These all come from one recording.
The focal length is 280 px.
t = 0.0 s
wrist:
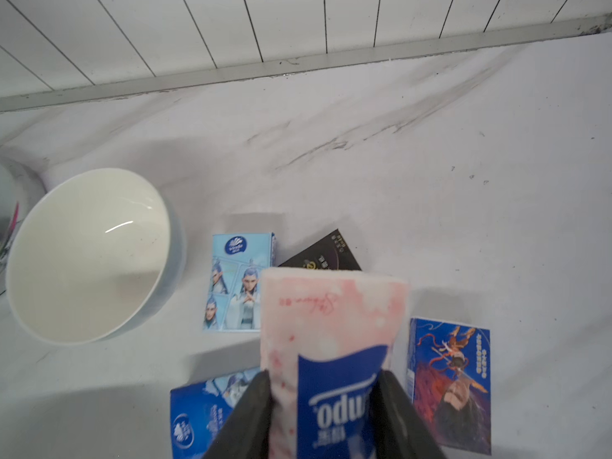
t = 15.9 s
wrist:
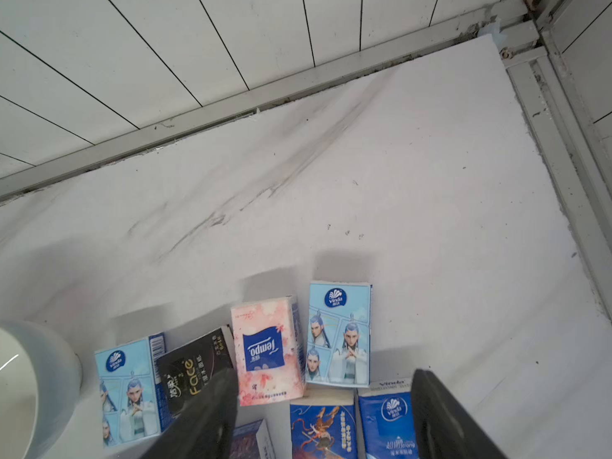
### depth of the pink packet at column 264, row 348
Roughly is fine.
23cm

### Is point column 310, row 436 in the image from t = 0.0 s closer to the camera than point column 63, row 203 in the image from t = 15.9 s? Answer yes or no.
yes

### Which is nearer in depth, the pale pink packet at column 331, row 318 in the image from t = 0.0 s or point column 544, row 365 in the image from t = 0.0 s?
the pale pink packet at column 331, row 318 in the image from t = 0.0 s

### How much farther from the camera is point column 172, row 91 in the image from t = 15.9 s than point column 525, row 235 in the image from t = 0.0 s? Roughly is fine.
7cm

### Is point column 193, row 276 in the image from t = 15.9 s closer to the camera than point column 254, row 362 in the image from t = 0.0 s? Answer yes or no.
no

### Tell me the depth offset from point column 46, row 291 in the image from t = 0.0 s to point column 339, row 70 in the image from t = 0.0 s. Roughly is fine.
8cm

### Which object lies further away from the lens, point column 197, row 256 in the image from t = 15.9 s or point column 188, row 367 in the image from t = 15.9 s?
point column 197, row 256 in the image from t = 15.9 s

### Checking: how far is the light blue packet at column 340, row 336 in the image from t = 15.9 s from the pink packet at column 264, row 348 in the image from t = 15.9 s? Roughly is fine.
6cm

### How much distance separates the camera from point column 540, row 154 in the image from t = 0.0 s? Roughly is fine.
25cm

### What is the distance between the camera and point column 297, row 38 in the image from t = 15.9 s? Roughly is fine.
26cm

